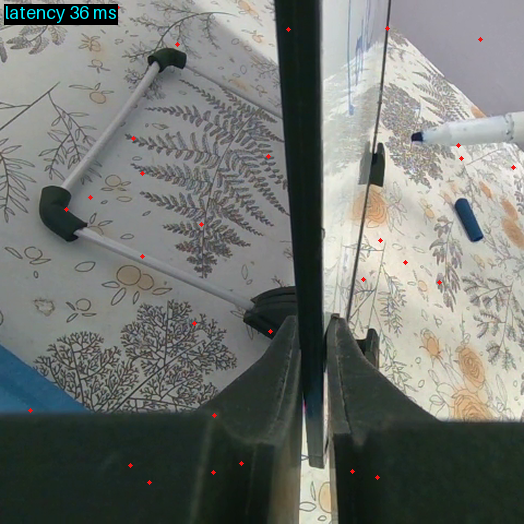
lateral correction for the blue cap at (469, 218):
Right.
